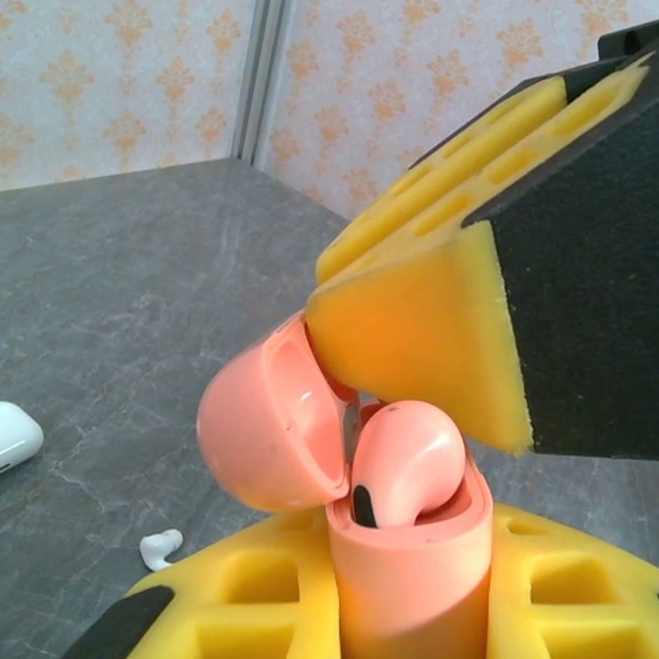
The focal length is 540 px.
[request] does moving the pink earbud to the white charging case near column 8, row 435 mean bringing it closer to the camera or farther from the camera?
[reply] farther
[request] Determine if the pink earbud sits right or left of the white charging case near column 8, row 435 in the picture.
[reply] right
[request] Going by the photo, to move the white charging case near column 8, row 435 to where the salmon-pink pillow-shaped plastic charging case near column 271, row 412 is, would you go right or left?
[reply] right
